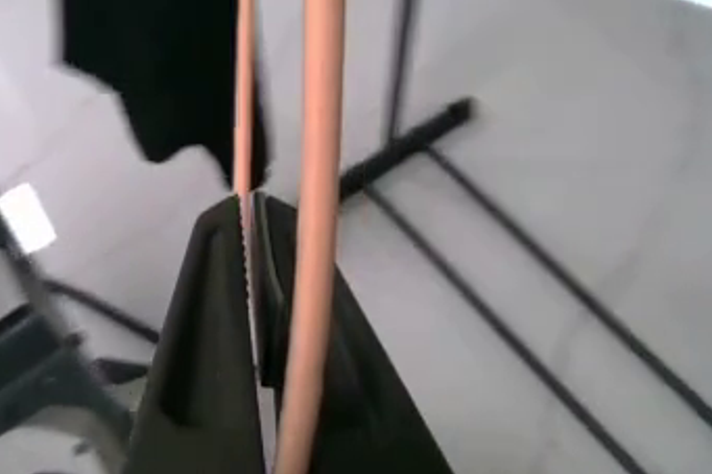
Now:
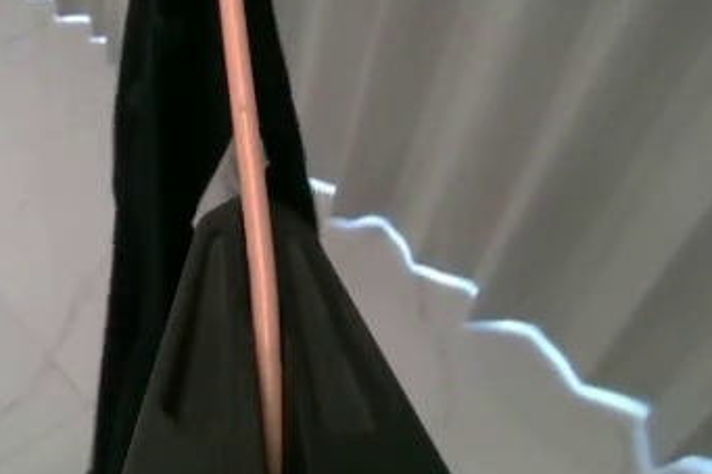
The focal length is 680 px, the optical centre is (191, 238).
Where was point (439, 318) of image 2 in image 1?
[700, 47]
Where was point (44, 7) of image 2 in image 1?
out of view
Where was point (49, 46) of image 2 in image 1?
out of view
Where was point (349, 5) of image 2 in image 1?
out of view
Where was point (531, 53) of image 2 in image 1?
out of view
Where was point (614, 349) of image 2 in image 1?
out of view
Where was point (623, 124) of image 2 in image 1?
out of view
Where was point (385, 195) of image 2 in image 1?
out of view
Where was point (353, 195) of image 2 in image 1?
out of view
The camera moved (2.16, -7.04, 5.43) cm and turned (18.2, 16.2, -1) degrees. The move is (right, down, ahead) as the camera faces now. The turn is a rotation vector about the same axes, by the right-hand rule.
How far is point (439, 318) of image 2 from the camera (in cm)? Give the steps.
Match in image 1: (700, 47)
Lens distortion: too large to triangulate
Depth ≈ 146.9 cm
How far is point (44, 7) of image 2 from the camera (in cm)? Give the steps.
Match in image 1: out of view, so can't triangulate
Depth ≈ 236.9 cm
